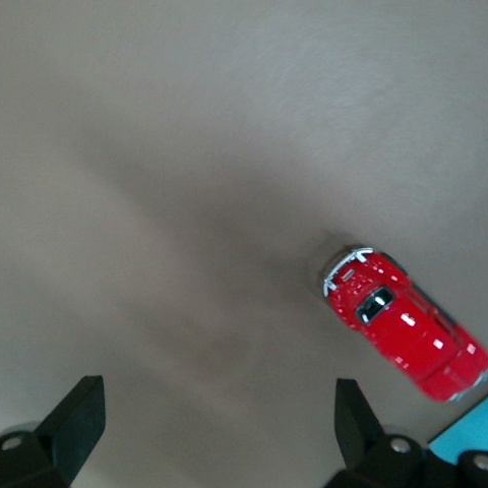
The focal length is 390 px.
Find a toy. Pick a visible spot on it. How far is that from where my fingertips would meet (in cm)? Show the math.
Where the fingertips would meet: pixel (223, 388), depth ≈ 16.4 cm
Toy: pixel (370, 292), depth ≈ 21.9 cm
Forward = object depth - fingertip depth = 21.9 - 16.4 = 5.5 cm
Right of the fingertips ≈ 7.8 cm
Down from the fingertips ≈ -3.4 cm
Total distance = √(forward² + right² + down²) = √(5.5² + 7.8² + (-3.4)²) = 10.1 cm
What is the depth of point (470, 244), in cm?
23.3
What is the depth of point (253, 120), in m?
0.228
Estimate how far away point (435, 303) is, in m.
0.241
